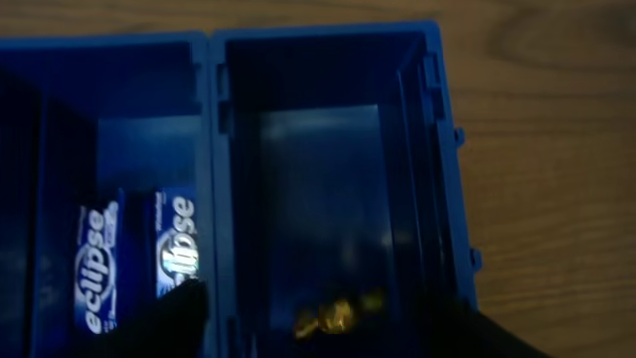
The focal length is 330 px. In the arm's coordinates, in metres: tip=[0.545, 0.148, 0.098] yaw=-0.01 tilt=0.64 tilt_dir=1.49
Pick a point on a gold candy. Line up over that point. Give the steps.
Gold candy: at (338, 313)
Spot straight below the gripper: (308, 255)
Gap right in the image ≈ 0.017 m
Gap up in the image ≈ -0.032 m
Image right, in the arm's axes = (cos(yaw), sin(yaw)) = (cos(-0.01), sin(-0.01)) = (1.000, -0.010)
Image up, in the arm's axes = (-sin(yaw), cos(yaw)) = (0.010, 1.000)
Move = gap right · image right + gap up · image up = 0.017 · (1.000, -0.010) + (-0.032) · (0.010, 1.000) = (0.017, -0.032) m
Target = tip + move = (0.545, 0.148) + (0.017, -0.032) = (0.562, 0.116) m
Distance to move = √(0.017² + (-0.032)²) = 0.036 m
Lined up before the move (within 0.02 m)? 0.036 ≥ 0.02, so no
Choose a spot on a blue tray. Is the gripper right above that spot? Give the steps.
Blue tray: at (214, 149)
Spot straight below the gripper: (308, 255)
Gap right in the image ≈ -0.040 m
Gap up in the image ≈ 0.047 m
Image right, in the arm's axes = (cos(yaw), sin(yaw)) = (cos(-0.01), sin(-0.01)) = (1.000, -0.010)
Image up, in the arm's axes = (-sin(yaw), cos(yaw)) = (0.010, 1.000)
Move = gap right · image right + gap up · image up = -0.040 · (1.000, -0.010) + 0.047 · (0.010, 1.000) = (-0.040, 0.047) m
Target = tip + move = (0.545, 0.148) + (-0.040, 0.047) = (0.505, 0.195) m
Distance to move = √((-0.040)² + 0.047²) = 0.062 m
Lined up (within 0.02 m)? 0.062 ≥ 0.02, so no
